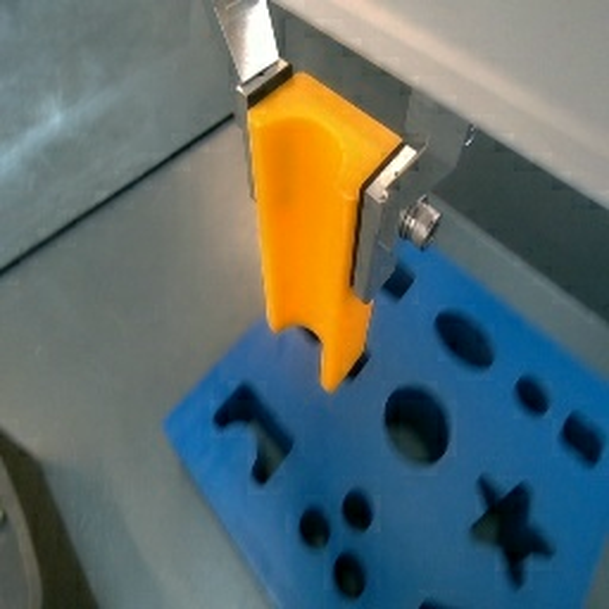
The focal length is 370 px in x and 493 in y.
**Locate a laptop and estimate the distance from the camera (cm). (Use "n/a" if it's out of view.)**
n/a

**Locate an orange arch block and estimate the distance from the camera (cm). (Use "n/a" if it's out of view.)**
(298, 227), 15.0 cm

